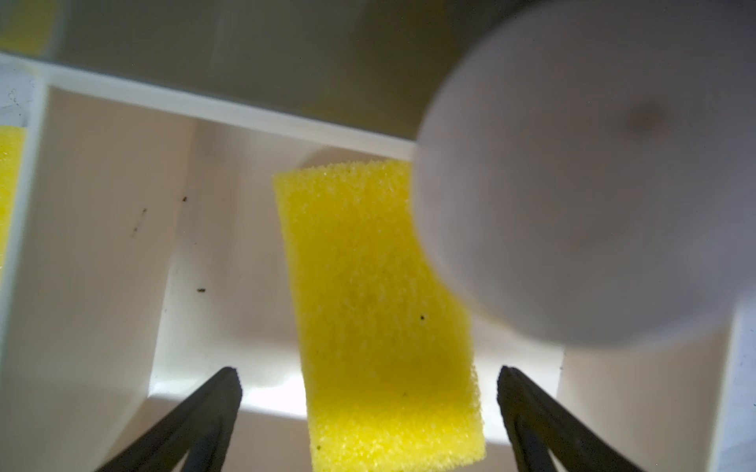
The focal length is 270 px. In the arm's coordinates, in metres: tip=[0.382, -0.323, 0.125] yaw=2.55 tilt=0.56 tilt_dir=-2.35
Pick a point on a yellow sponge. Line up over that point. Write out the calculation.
Yellow sponge: pixel (382, 323)
Spot straight below the gripper: (370, 375)
Error right in the picture ≈ 0.004 m
Error up in the picture ≈ 0.019 m
Picture right, in the arm's axes = (cos(yaw), sin(yaw)) = (cos(2.55), sin(2.55)) = (-0.830, 0.558)
Picture up, in the arm's axes = (-sin(yaw), cos(yaw)) = (-0.558, -0.830)
Move = error right × picture right + error up × picture up = 0.004 × (-0.830, 0.558) + 0.019 × (-0.558, -0.830) = (-0.014, -0.014) m
Target = tip + move = (0.382, -0.323) + (-0.014, -0.014) = (0.368, -0.337) m
Length of the move = √((-0.014)² + (-0.014)²) = 0.01980 m
Lined up to begin with (within 0.02 m)? 0.01980 < 0.02, so yes
